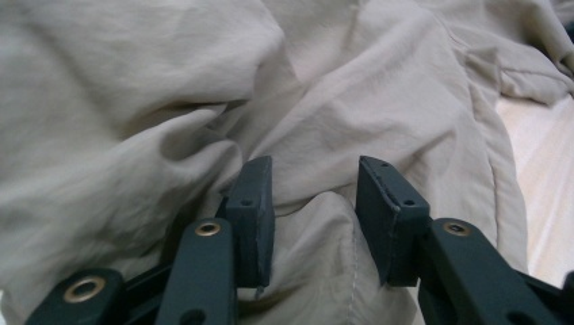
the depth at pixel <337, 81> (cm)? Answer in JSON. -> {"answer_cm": 15.3}
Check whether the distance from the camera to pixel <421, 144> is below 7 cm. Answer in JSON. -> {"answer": false}
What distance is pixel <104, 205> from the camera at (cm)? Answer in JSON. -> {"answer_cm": 6.2}
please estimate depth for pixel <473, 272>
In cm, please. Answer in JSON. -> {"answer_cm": 5.4}
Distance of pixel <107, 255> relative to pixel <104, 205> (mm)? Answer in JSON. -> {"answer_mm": 13}
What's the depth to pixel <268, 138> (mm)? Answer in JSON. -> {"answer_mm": 121}
